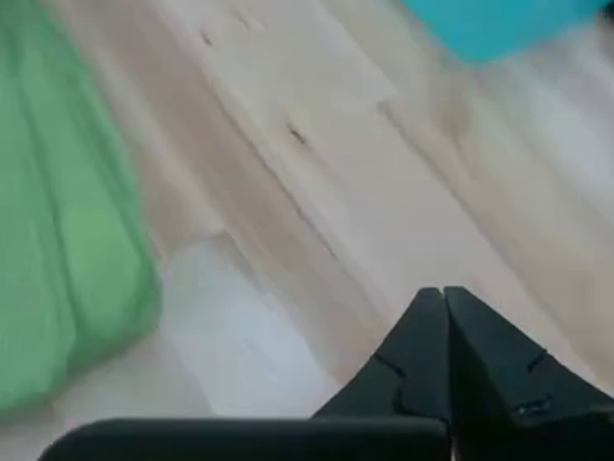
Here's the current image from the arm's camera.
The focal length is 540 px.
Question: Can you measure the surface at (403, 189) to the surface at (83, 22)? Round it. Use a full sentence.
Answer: The vector from the surface at (403, 189) to the surface at (83, 22) has a length of 19 cm.

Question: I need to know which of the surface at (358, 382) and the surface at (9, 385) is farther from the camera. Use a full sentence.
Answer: For the surface at (358, 382) versus the surface at (9, 385), the deeper object is the surface at (9, 385).

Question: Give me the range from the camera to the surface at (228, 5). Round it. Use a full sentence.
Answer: From the viewpoint of this photo, the surface at (228, 5) is 32 cm away.

